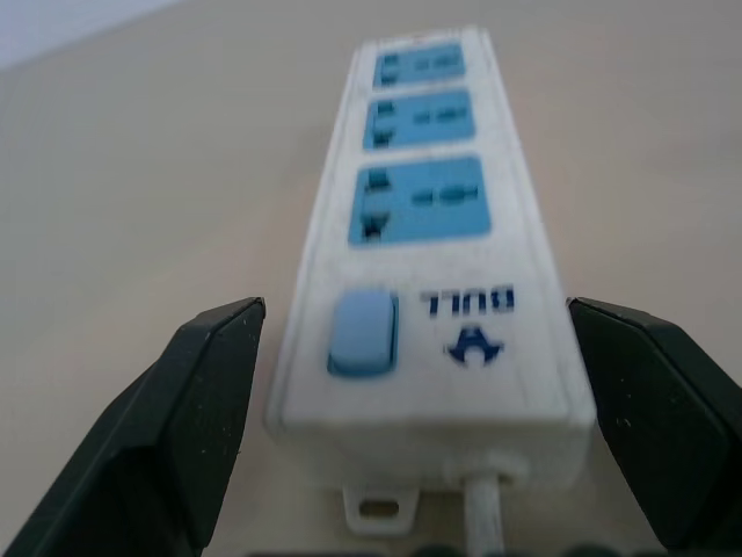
If you wanted to hide one of these under the other, which would go underneath, the blue switch or the power strip?
the blue switch
If a claw at its widest opening fit the power strip with no room to spare, could it pick up the blue switch?
yes
